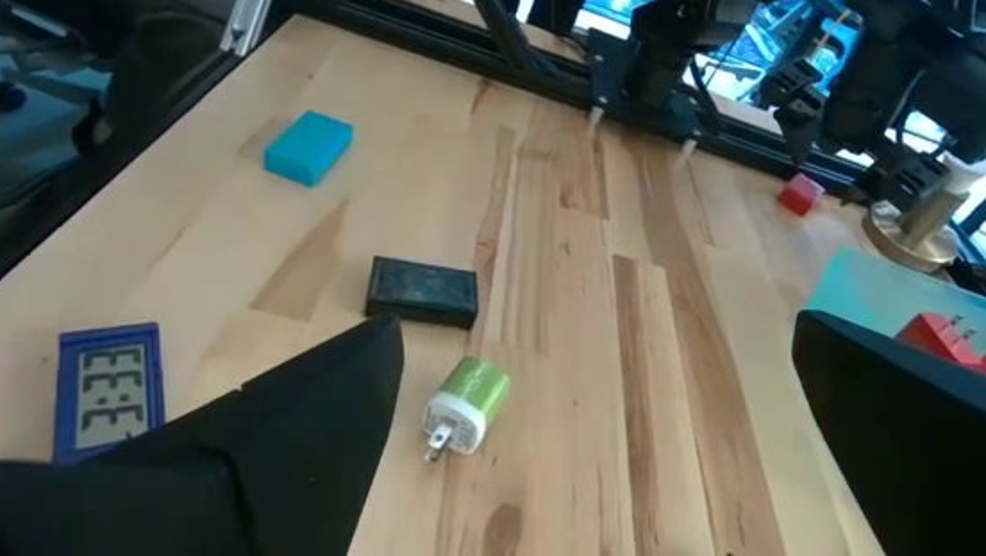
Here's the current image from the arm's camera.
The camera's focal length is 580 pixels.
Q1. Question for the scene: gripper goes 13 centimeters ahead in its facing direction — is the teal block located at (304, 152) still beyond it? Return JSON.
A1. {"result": true}

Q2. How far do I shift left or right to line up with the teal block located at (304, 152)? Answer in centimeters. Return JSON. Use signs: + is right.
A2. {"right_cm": -17.8}

